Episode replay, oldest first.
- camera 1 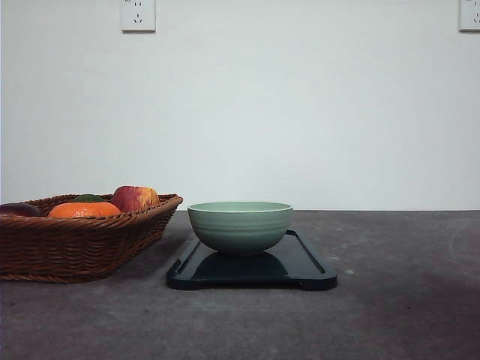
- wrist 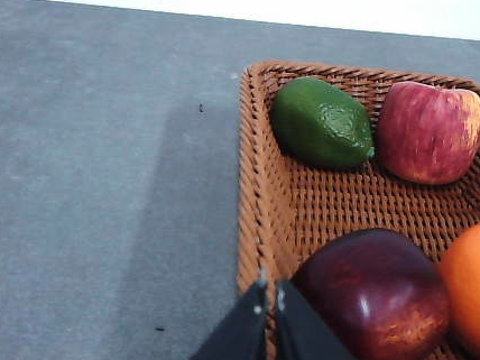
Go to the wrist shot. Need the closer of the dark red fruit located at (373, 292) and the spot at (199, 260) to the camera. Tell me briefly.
That's the dark red fruit located at (373, 292).
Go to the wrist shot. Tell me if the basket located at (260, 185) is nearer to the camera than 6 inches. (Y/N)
N
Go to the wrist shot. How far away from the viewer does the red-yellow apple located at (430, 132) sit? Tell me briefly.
Roughly 12.7 inches.
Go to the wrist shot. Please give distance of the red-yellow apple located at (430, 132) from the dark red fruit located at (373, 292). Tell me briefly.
Looks like 6.5 inches.
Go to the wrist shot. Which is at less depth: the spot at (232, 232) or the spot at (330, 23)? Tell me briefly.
Should be the spot at (232, 232).
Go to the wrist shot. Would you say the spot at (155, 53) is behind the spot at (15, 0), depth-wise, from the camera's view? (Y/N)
N
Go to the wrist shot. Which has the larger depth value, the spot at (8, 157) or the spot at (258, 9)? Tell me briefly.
My answer is the spot at (258, 9).
